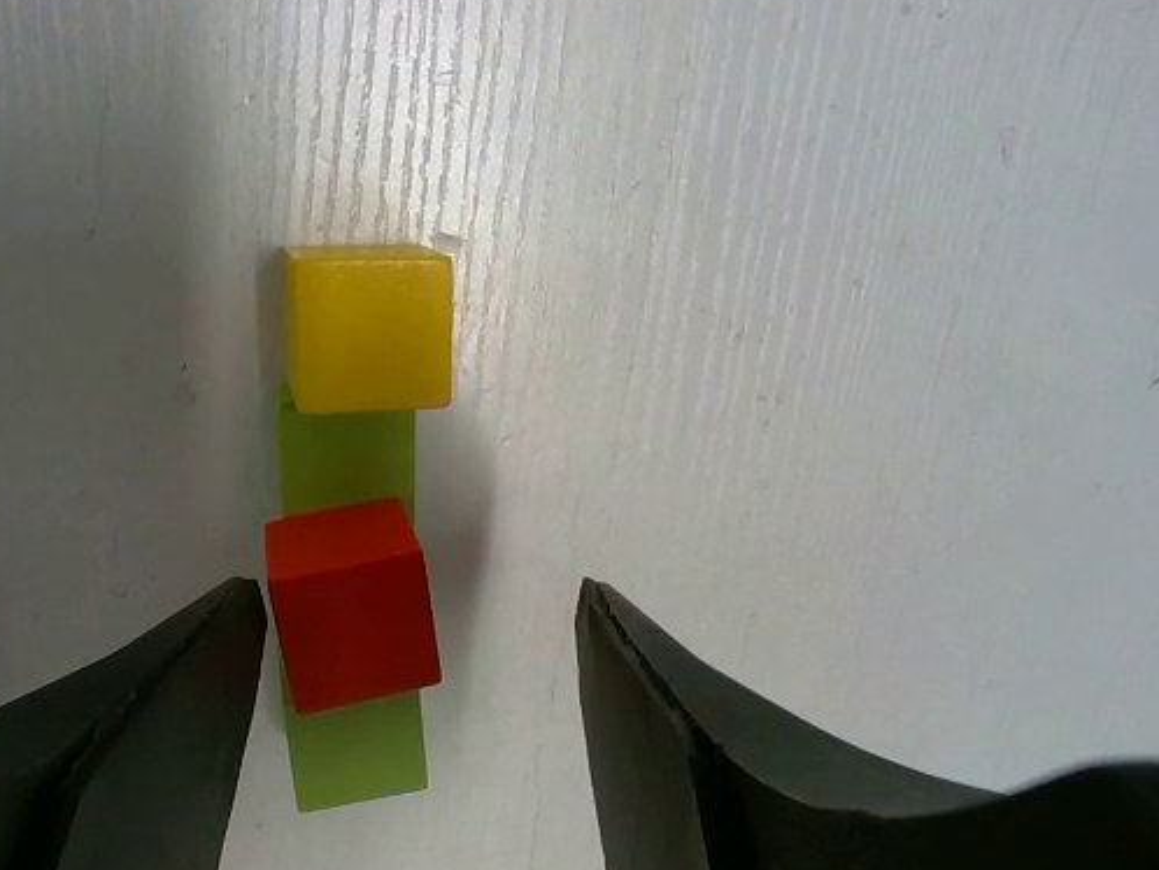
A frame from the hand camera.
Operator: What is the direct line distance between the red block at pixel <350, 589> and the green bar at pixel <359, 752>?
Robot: 0.041 m.
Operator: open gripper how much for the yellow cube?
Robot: 0.025 m.
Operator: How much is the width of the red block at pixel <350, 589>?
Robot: 0.024 m.
